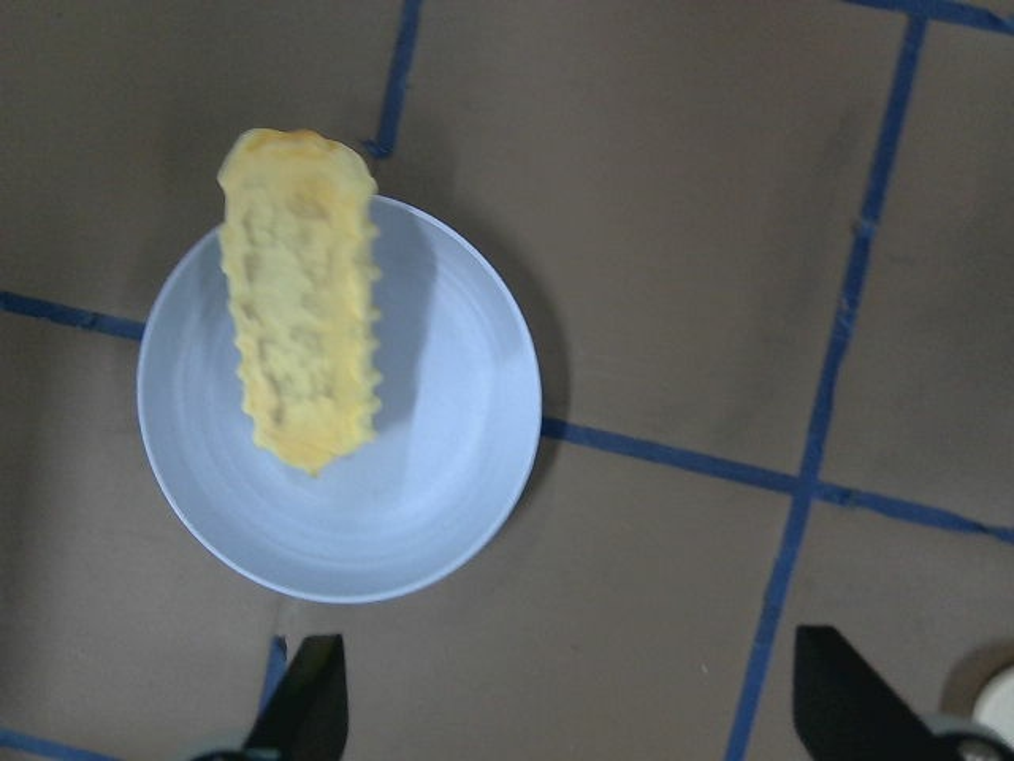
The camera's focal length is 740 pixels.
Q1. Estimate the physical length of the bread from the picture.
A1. Around 15.3 centimeters long.

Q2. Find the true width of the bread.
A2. Around 6.3 centimeters, I'd say.

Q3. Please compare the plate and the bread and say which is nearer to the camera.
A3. the bread

